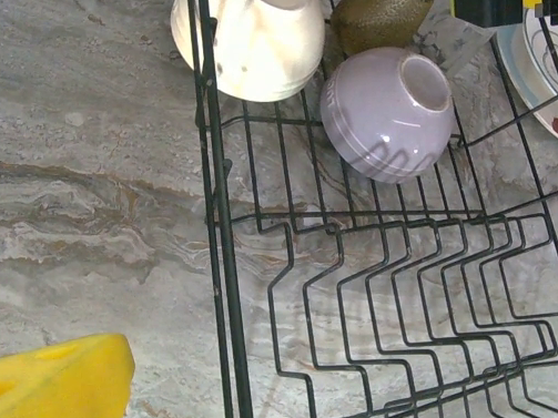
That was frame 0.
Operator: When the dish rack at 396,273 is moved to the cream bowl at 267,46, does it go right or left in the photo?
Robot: left
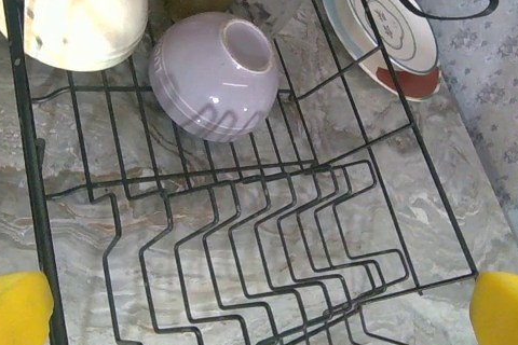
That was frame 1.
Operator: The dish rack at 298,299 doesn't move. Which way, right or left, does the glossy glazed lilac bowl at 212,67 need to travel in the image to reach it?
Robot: right
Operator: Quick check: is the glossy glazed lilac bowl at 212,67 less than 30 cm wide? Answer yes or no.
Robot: yes
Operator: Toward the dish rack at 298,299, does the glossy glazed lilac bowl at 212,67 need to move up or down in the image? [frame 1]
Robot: down
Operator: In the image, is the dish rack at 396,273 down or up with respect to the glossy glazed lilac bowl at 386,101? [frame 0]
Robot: down
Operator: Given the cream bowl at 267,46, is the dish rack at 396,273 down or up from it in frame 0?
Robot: down
